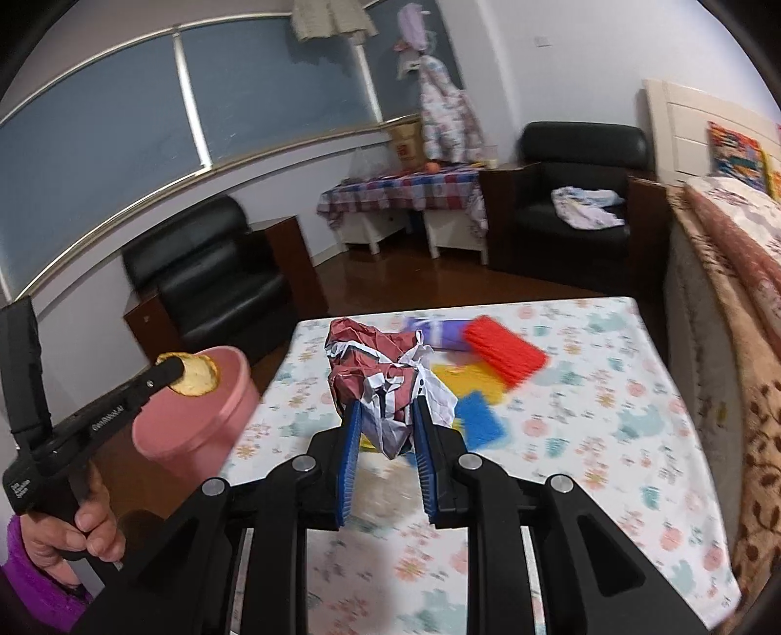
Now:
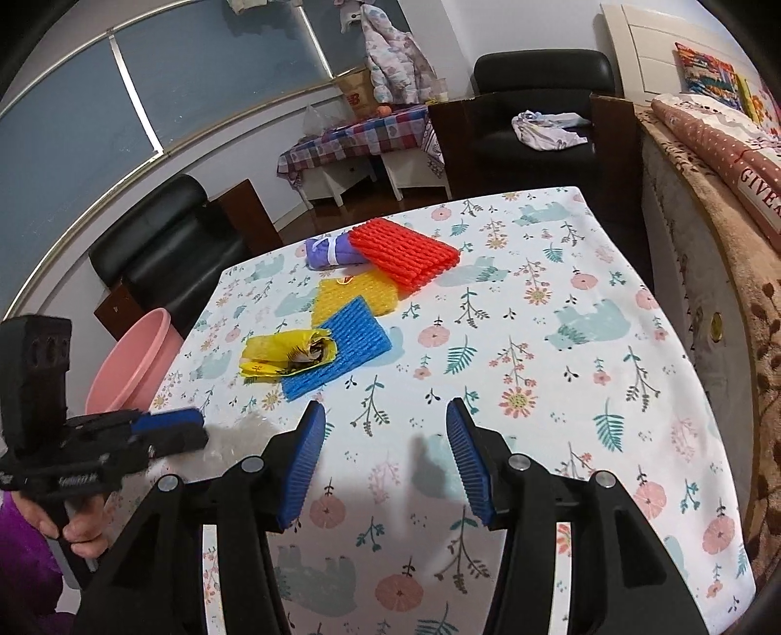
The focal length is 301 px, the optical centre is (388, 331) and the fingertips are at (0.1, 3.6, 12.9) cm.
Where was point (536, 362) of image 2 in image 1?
[606, 451]
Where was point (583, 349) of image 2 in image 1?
[635, 443]
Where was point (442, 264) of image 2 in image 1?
[535, 366]
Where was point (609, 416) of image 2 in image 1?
[649, 488]
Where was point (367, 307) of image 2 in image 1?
[484, 400]
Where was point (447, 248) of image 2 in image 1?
[538, 351]
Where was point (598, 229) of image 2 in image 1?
[645, 342]
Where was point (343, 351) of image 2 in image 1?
[470, 436]
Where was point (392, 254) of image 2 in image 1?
[500, 354]
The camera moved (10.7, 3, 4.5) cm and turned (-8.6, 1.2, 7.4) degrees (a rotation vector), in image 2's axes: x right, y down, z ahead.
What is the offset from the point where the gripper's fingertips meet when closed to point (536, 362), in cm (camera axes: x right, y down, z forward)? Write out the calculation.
In image 1: (606, 451)
Lens distortion: too large to triangulate
Depth ≈ 17.0 cm
Right of the camera ≈ 9.2 cm
Down from the camera ≈ 1.9 cm
From the fingertips = (right, down, depth) - fingertips = (9.2, 1.9, 17.0) - (0.1, 3.6, 12.9) = (9.1, -1.7, 4.1) cm
Would closing now pinch that exact spot? no
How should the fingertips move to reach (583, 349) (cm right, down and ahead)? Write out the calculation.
In image 1: (635, 443)
Lens distortion: too large to triangulate
Depth ≈ 16.2 cm
Right of the camera ≈ 12.4 cm
Down from the camera ≈ 1.2 cm
From the fingertips = (right, down, depth) - fingertips = (12.4, 1.2, 16.2) - (0.1, 3.6, 12.9) = (12.3, -2.4, 3.3) cm
Would closing now pinch that exact spot? no
